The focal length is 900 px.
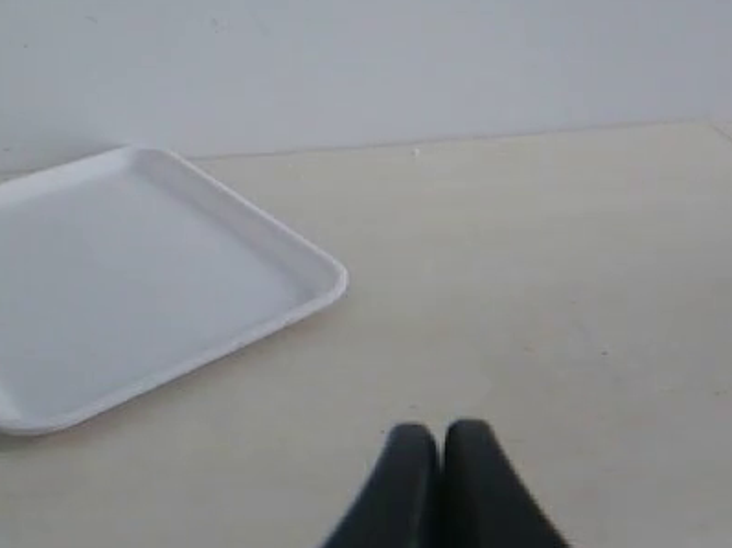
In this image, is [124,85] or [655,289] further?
[124,85]

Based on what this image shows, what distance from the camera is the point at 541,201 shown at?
0.610 m

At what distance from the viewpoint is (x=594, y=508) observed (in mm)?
374

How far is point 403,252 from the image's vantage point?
55.7 centimetres

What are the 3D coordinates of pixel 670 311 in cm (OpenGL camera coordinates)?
(16.9, -2.1, -49.3)

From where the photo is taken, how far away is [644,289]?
513 mm

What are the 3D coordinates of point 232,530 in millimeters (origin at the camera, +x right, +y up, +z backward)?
(-53, -103, -376)

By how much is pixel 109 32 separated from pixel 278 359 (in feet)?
0.946

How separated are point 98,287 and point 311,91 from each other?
8.79 inches

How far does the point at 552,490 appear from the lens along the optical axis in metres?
0.384

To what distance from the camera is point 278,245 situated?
556 millimetres

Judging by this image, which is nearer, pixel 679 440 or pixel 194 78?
pixel 679 440

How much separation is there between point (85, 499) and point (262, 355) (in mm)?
113

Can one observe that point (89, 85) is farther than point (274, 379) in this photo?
Yes

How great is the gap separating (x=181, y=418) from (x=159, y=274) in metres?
0.130

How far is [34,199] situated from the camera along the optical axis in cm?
62.9

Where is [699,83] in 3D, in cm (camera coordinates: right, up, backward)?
(26.4, 15.1, -69.6)

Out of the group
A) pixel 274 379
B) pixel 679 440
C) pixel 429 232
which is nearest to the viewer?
pixel 679 440

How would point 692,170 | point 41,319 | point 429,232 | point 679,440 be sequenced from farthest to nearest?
point 692,170, point 429,232, point 41,319, point 679,440

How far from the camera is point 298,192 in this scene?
24.96 inches

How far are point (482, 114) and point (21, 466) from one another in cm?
41.9

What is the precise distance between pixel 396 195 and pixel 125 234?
0.177 metres

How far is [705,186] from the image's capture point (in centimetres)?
62.2
